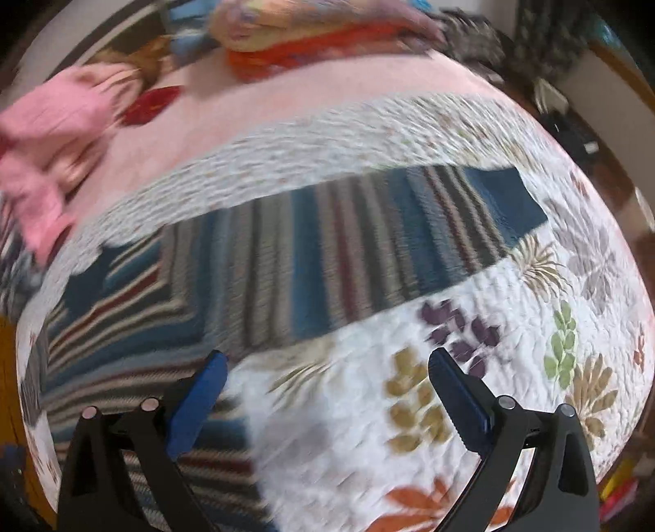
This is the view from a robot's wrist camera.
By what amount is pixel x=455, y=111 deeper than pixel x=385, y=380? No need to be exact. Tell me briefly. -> Pixel x=455, y=111 is 12 centimeters farther back.
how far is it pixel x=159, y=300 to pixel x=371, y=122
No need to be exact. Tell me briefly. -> That's roughly 36 centimeters.
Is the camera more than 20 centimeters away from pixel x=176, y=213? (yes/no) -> yes
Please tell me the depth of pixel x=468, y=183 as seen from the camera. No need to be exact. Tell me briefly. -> Close to 25 centimeters.
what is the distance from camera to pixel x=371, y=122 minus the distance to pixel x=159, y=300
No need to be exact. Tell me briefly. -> It's 7 centimeters farther away.
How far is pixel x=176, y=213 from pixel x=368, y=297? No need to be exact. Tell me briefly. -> It comes to 28 centimeters.
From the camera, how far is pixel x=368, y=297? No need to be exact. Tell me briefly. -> It's roughly 22 centimeters from the lens.
